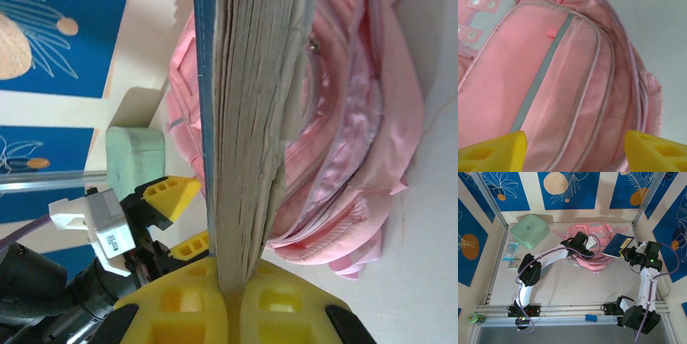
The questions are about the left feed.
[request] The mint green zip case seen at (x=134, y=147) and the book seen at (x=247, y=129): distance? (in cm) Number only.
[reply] 64.7
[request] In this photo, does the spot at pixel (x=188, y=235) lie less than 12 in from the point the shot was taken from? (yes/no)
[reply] No
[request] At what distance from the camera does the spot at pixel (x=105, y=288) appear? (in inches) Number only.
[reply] 10.3
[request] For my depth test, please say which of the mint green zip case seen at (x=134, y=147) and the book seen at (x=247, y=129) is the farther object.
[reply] mint green zip case
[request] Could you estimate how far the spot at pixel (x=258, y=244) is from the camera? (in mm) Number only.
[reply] 73
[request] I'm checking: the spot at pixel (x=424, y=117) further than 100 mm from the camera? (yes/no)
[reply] Yes
